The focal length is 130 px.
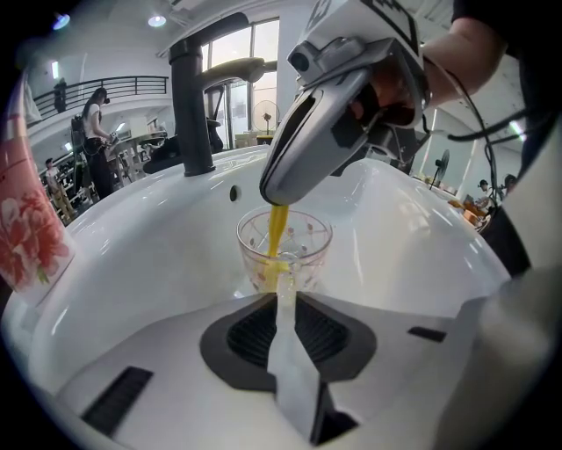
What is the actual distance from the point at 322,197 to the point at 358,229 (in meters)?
0.135

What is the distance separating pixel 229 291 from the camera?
152 mm

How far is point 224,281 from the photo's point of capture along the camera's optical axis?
147mm

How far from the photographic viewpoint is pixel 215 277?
13.4cm

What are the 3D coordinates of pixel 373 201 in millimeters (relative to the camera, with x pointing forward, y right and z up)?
(230, 182, 46)

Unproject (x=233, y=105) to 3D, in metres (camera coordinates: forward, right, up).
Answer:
(3.153, -1.552, 3.748)

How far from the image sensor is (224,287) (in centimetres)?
14.6

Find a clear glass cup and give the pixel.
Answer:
[284,250]

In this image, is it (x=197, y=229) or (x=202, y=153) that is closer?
(x=197, y=229)

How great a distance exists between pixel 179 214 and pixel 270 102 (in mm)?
4173

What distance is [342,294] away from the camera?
154 millimetres

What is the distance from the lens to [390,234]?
0.163 metres

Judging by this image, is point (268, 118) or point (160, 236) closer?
point (160, 236)

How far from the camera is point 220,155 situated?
0.822 ft

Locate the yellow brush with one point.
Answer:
(275, 234)

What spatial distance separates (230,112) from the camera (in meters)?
3.287

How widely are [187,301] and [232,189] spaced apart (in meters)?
0.137

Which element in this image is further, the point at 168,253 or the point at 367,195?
the point at 367,195

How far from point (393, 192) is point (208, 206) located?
0.283 m
